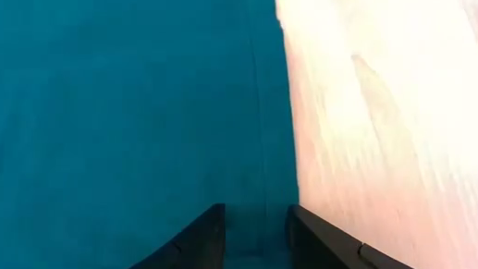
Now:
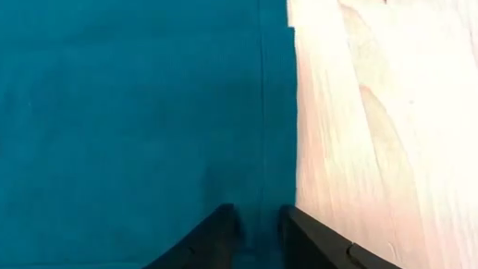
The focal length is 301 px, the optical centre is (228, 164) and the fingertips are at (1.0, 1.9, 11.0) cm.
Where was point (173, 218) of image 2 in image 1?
[170, 222]
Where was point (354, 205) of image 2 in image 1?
[358, 198]
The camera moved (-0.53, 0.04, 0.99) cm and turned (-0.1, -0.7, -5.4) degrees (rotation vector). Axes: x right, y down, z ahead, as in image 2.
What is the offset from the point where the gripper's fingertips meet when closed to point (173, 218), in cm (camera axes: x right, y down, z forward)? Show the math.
Match in image 1: (170, 222)
Lens distortion: small
Without the rotation = (170, 222) rotated by (0.1, 0.7, 5.4) degrees = (169, 216)
Shift in x = 169 - 173 = -4 px, too small to triangulate
Depth by eye ≈ 10.6 cm
Right of the camera = (x - centre x) · depth / focal length = (173 - 228) · 10.6 / 301 = -1.9 cm
Down from the camera = (y - centre y) · depth / focal length = (218 - 164) · 10.6 / 301 = 1.9 cm
Offset = (right, down, depth) - fingertips = (-1.9, 1.9, 10.6) - (1.0, 1.9, 11.0) = (-2.9, 0.0, -0.4) cm
Between the fingers? maybe
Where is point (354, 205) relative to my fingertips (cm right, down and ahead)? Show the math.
Match in image 1: (358, 198)
Lens distortion: small
Without the rotation = (358, 198) rotated by (0.1, 0.7, 5.4) degrees = (359, 210)
Shift in x = 359 - 354 = 5 px, too small to triangulate
Depth by eye ≈ 10.1 cm
Right of the camera = (x - centre x) · depth / focal length = (354 - 228) · 10.1 / 301 = 4.2 cm
Down from the camera = (y - centre y) · depth / focal length = (205 - 164) · 10.1 / 301 = 1.4 cm
Offset = (right, down, depth) - fingertips = (4.2, 1.4, 10.1) - (1.0, 1.9, 11.0) = (3.2, -0.5, -0.9) cm
Between the fingers? maybe
